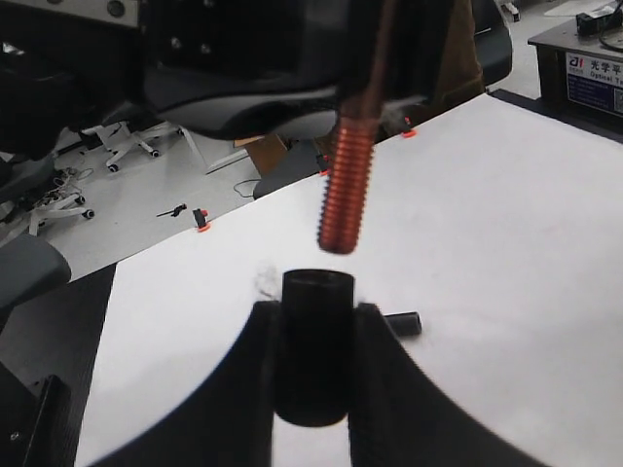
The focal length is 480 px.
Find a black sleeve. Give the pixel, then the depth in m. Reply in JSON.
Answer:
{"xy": [316, 365], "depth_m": 0.109}

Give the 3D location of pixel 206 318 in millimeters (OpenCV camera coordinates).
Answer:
(-117, 111, 505)

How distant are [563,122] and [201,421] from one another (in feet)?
2.055

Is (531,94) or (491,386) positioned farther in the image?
(531,94)

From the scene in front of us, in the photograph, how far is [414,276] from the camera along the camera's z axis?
445 millimetres

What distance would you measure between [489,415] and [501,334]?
6.9 centimetres

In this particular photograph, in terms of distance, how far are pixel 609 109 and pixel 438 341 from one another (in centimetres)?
42.2

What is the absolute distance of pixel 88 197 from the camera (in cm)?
338.5

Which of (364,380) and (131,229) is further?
(131,229)

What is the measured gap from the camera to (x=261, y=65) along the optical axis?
0.102 meters

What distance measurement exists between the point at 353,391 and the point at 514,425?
24.9 cm

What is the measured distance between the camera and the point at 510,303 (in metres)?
0.381

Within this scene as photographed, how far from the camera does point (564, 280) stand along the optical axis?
0.381 meters

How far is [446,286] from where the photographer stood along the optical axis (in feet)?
1.382

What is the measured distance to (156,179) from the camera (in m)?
3.166

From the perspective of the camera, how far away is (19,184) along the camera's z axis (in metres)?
2.943

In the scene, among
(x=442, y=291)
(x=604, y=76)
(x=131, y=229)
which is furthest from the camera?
(x=131, y=229)

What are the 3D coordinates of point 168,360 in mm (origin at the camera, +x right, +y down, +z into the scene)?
(-146, 144, 469)
